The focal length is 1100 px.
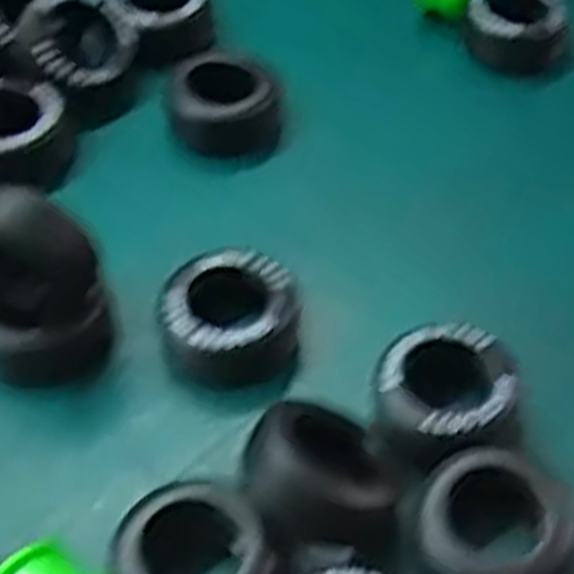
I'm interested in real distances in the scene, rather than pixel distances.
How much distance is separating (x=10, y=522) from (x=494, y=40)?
0.29 meters

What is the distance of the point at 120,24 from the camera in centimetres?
49.2

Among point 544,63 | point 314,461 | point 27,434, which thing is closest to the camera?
point 314,461

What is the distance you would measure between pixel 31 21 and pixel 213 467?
22.0cm

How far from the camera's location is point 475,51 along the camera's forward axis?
0.50m

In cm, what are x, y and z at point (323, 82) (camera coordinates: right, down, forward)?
(3.0, -16.9, 90.4)

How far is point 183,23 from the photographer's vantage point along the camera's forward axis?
20.09 inches

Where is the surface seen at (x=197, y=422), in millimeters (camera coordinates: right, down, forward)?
(-30, 47, 389)

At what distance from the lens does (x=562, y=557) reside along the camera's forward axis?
334 millimetres

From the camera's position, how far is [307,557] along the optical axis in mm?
337

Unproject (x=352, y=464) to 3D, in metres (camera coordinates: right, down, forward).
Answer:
(0.021, 0.056, 0.352)

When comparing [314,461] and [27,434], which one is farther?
[27,434]

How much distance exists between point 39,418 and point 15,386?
0.61 inches

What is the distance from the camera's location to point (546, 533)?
332 millimetres

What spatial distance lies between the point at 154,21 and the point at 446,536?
0.28 meters

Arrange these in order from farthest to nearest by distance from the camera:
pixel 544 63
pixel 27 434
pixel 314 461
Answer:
pixel 544 63 → pixel 27 434 → pixel 314 461

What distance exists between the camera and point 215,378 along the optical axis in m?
0.40

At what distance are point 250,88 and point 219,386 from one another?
14.1 centimetres

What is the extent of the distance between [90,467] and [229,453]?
1.80 inches

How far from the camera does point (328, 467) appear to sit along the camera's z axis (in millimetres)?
339

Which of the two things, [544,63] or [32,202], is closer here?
[32,202]

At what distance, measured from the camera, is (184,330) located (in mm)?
390
